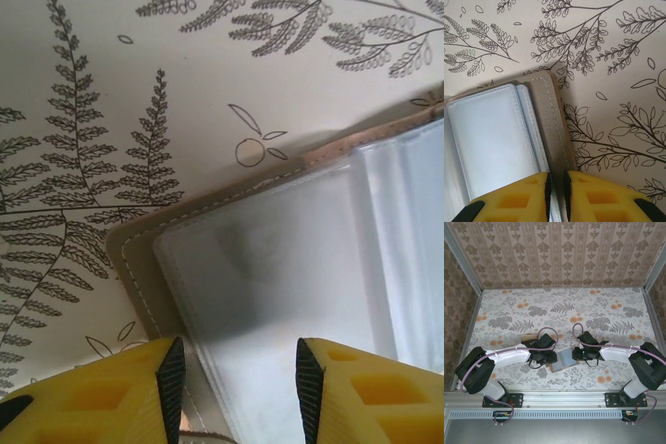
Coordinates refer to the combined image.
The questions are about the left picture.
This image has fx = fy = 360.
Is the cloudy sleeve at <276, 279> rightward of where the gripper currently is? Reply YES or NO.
YES
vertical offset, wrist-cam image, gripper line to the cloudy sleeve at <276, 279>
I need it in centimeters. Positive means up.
0.9
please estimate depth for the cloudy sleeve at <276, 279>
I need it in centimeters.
11.0
